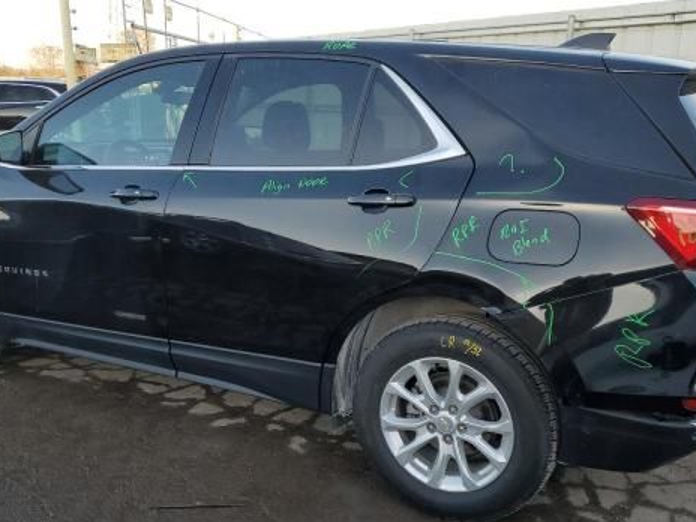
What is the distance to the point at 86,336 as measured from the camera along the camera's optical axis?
132 inches

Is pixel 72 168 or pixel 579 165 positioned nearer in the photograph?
pixel 579 165

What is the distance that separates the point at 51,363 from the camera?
4.10 meters

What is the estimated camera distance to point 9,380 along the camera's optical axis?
381 cm

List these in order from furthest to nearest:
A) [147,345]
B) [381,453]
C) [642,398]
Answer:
[147,345] > [381,453] > [642,398]

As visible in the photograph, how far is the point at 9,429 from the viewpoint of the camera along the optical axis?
3.23 metres

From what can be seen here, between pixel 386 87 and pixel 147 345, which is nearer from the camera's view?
pixel 386 87

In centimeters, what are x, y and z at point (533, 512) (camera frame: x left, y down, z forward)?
(-72, 97, 267)

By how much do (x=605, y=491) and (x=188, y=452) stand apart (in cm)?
179

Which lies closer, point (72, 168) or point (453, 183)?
point (453, 183)

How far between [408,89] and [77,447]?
2.12 meters

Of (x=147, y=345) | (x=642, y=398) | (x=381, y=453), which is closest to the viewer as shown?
(x=642, y=398)

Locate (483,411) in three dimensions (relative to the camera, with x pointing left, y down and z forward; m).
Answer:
(-0.51, 0.57, 2.61)

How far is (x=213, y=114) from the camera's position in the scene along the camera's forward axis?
3.03m

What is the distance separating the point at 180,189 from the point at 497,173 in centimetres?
135

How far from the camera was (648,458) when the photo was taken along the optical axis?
7.53ft

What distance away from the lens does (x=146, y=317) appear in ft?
10.3

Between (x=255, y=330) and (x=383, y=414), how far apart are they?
2.12 ft

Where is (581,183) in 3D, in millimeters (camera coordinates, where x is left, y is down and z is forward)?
(-761, -251, 2302)

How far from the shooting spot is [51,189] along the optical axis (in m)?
3.33

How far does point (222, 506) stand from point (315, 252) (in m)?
1.05

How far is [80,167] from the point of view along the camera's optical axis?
3.32 metres

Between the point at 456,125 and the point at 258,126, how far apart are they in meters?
0.88
